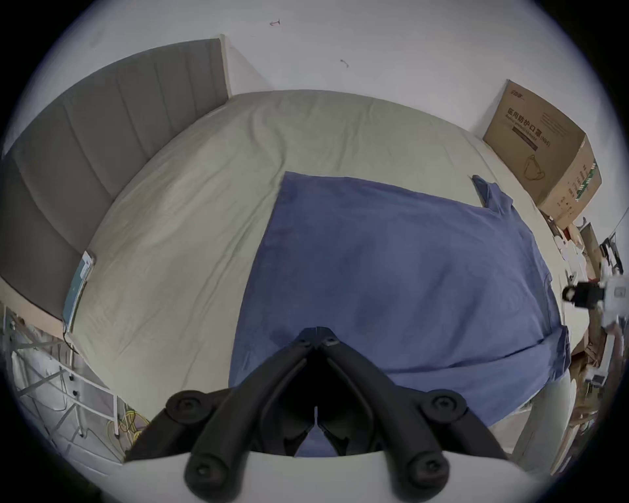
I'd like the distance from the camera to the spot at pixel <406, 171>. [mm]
Maybe 322 mm.
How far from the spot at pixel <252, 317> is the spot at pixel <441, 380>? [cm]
Roughly 21.8 cm in a straight line.
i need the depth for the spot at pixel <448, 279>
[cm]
The spot at pixel <448, 279> sits about 20.7 cm away.
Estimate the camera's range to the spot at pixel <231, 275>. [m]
The camera is 0.198 m from the spot at pixel <231, 275>.
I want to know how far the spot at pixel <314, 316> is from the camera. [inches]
About 7.1 in from the camera.
